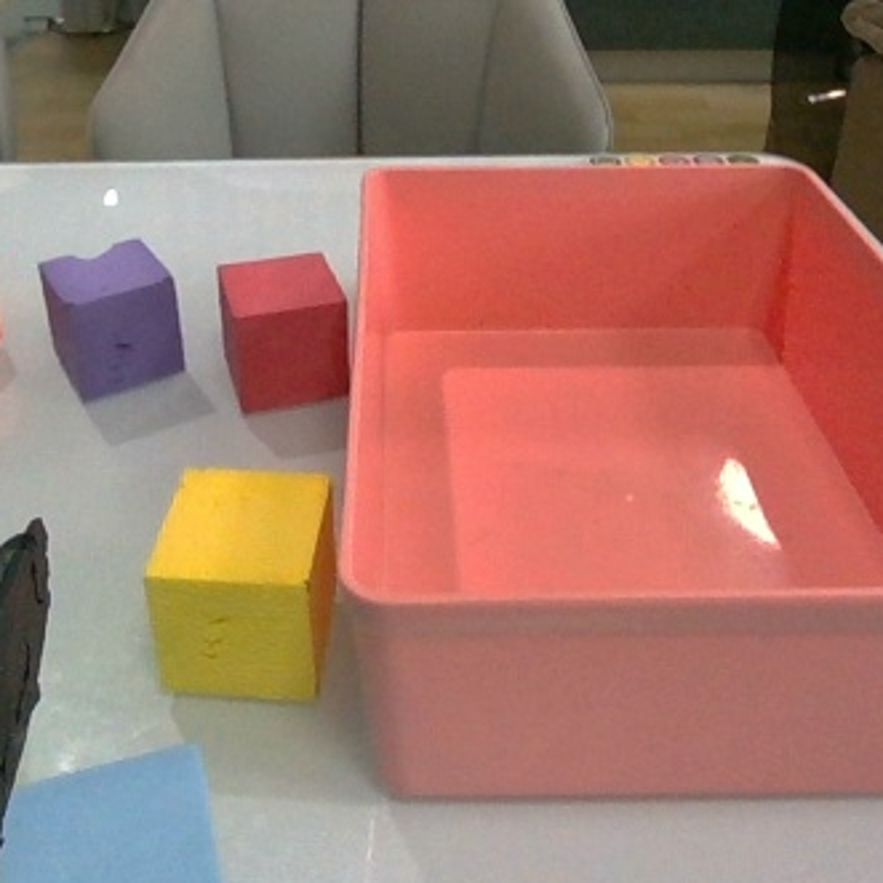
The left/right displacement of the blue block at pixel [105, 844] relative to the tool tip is eight centimetres left.
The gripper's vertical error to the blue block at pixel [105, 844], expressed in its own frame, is twenty-one centimetres down.
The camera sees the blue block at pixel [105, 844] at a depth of thirty centimetres.
